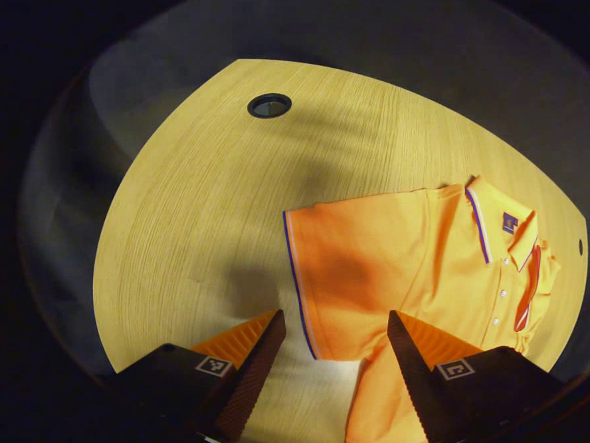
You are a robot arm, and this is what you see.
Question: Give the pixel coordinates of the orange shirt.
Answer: (418, 261)

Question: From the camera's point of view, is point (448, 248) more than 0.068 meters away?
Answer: yes

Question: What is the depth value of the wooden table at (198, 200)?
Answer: roughly 0.193 meters

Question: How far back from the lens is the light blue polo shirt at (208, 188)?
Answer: The camera can't see the light blue polo shirt from here.

